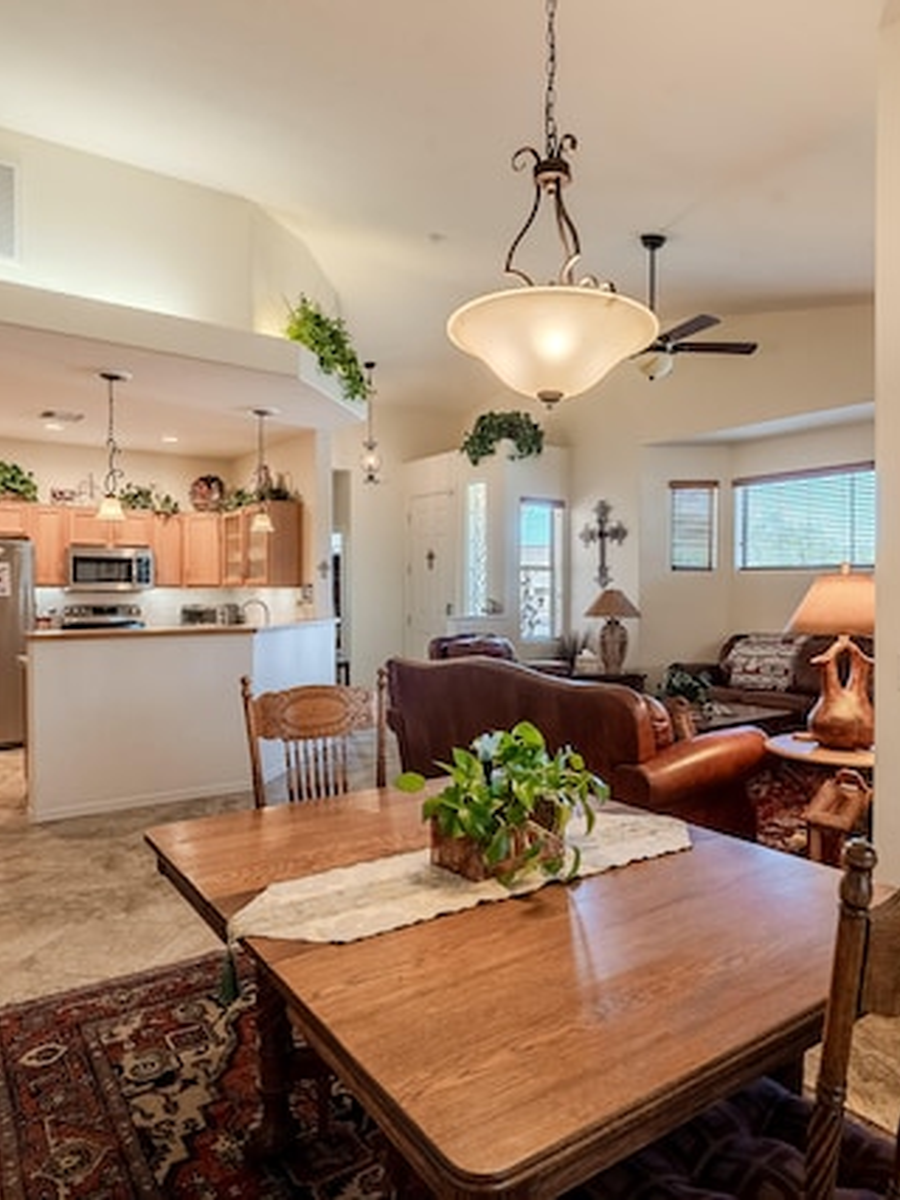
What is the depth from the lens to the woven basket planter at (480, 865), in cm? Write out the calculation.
Edge pixels: (430, 853), (564, 851)
Physical size across the line of sight ≈ 27.3 cm
Size in the image = √((564 − 430)² + (853 − 851)²) = 134 px
Focal length ≈ 790 px
Depth = focal length × physical size / size in the image = 790 × 27.3 / 134 = 160.9 cm
